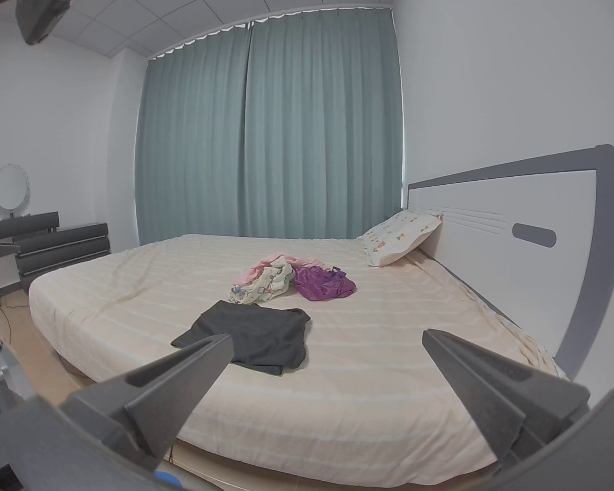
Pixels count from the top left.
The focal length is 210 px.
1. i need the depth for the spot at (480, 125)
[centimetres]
The depth is 52.9 centimetres.
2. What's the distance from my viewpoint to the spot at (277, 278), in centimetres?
Somewhere near 71.8 centimetres.
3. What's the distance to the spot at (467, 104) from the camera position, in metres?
It's 0.588 metres away.
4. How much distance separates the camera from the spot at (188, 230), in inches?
Estimated at 92.1 inches.
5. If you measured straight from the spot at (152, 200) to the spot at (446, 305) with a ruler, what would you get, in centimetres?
Roughly 314.0 centimetres in a straight line.
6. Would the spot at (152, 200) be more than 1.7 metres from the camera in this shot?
Yep
